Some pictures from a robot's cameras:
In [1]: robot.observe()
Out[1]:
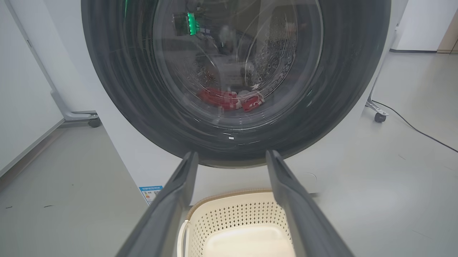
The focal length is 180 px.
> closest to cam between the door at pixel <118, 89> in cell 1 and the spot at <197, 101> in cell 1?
The door at pixel <118, 89> in cell 1
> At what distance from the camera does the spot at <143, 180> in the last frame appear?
43 centimeters
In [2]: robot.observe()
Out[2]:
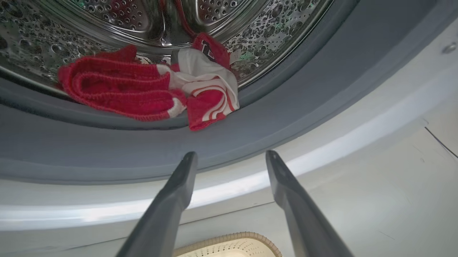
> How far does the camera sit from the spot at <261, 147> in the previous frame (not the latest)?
34 centimeters
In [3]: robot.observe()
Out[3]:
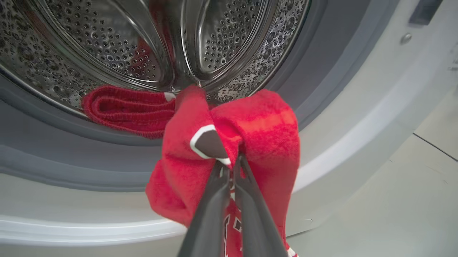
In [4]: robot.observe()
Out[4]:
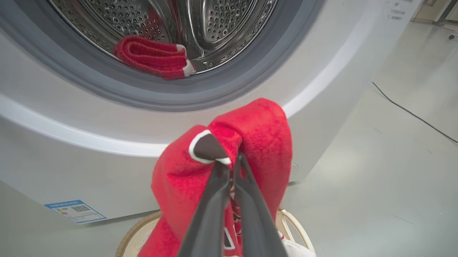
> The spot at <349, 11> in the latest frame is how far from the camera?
19 centimeters
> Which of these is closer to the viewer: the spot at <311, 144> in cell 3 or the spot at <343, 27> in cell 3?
The spot at <343, 27> in cell 3
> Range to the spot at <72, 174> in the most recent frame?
22 centimeters
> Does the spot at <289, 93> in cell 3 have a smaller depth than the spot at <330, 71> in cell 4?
Yes
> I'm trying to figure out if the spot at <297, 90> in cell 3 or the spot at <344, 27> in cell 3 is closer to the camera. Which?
The spot at <344, 27> in cell 3
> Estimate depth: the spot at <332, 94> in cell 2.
12 centimeters
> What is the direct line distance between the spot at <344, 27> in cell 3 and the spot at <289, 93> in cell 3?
6 centimeters
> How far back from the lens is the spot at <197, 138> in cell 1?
33 centimeters
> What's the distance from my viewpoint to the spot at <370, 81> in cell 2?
11 centimeters
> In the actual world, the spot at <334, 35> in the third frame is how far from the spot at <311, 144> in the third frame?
10 centimeters
